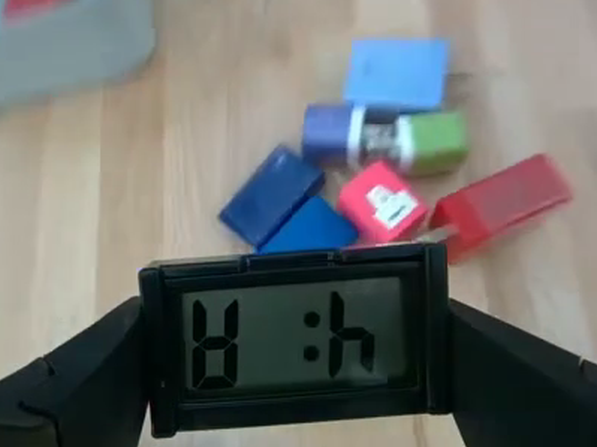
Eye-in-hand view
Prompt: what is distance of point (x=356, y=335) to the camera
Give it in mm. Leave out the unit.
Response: 93

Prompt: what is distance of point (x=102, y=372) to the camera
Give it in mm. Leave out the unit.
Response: 71

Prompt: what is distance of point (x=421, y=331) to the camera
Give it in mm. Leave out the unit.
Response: 94

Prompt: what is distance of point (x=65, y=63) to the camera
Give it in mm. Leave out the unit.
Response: 311

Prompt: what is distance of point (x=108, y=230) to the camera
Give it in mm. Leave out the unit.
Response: 317

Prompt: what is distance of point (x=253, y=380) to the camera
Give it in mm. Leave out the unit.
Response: 91

